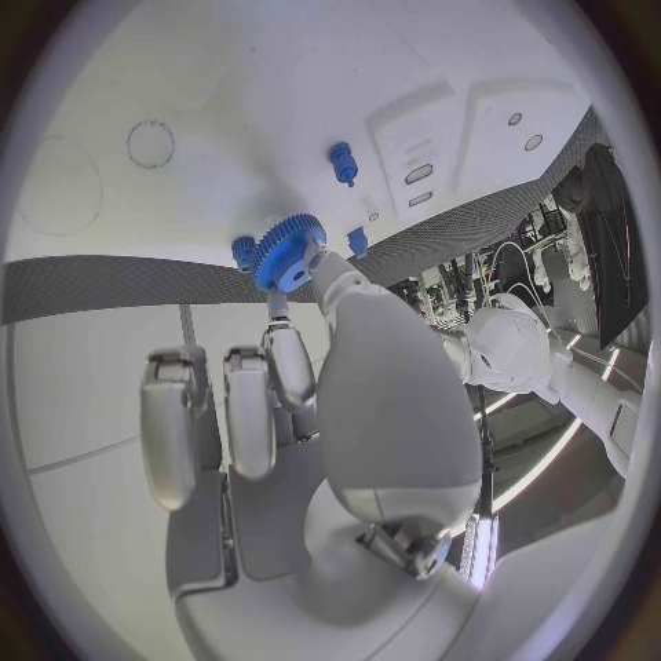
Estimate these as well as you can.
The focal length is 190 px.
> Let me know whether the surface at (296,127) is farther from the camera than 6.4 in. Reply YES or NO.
NO
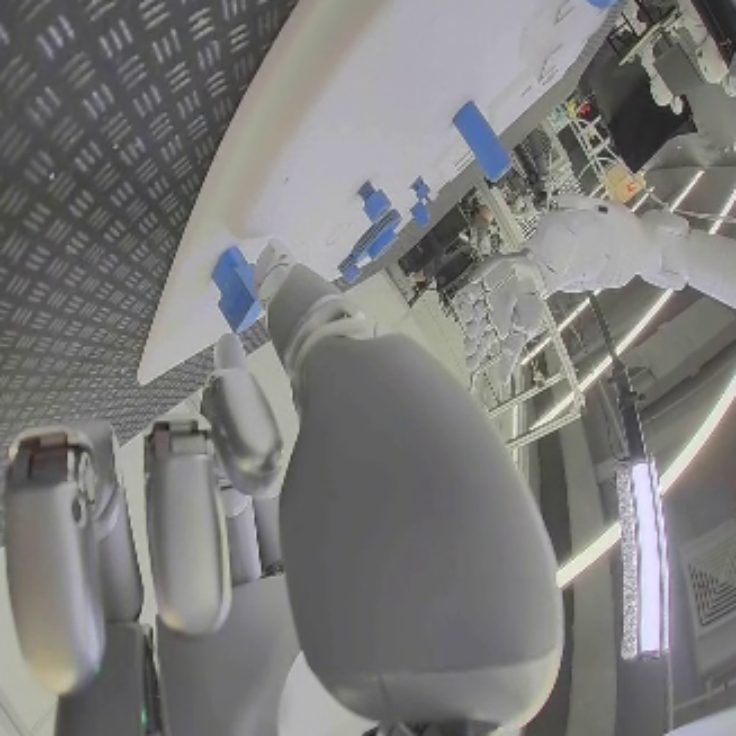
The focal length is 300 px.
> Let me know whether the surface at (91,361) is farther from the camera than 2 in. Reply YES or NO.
YES
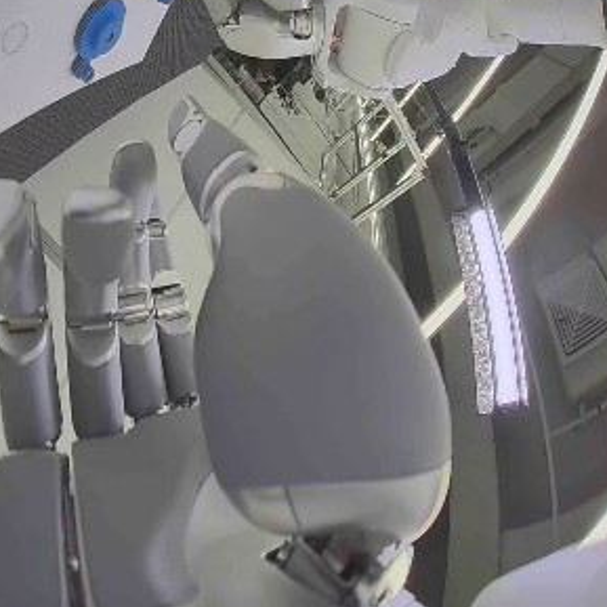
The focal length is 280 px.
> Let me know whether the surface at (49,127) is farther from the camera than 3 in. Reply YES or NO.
YES
